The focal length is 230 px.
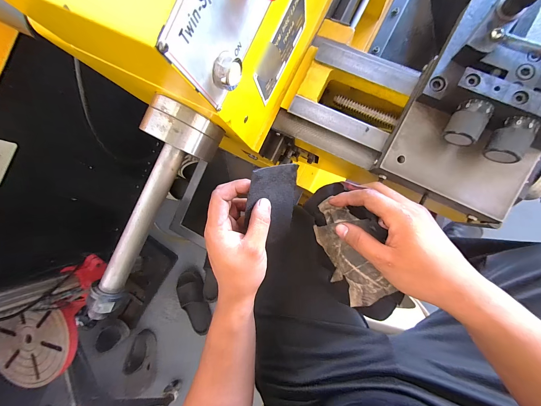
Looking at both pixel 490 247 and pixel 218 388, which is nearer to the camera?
pixel 218 388

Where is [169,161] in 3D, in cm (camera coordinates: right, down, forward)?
(-12.4, -5.1, 28.5)

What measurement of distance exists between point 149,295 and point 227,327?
0.919m

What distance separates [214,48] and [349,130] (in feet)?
0.681

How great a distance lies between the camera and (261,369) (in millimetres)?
416

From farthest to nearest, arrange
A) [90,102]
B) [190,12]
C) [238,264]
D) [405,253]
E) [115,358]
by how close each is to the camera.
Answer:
[115,358], [90,102], [238,264], [405,253], [190,12]

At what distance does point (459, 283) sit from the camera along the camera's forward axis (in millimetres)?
205

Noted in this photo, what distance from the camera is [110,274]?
290 mm

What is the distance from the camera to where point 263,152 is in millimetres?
380

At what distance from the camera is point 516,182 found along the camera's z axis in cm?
26.6

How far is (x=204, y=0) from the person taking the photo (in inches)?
5.71

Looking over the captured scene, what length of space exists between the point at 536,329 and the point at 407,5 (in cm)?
69.2

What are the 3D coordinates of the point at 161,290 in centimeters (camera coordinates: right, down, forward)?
(-47.9, 38.5, 102.3)

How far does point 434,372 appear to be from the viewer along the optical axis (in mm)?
353

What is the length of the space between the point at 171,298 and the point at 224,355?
2.844ft

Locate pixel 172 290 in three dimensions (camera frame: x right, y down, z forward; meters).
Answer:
(-0.426, 0.380, 1.012)

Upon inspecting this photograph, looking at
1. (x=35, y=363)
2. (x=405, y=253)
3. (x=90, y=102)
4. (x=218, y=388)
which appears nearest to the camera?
(x=405, y=253)

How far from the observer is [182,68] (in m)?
0.154

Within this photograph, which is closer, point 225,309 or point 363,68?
point 225,309

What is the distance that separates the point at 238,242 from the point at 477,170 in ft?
0.974

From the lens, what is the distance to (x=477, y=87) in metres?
0.229

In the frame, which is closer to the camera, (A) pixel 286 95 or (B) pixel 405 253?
(B) pixel 405 253

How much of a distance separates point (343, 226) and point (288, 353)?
0.876ft
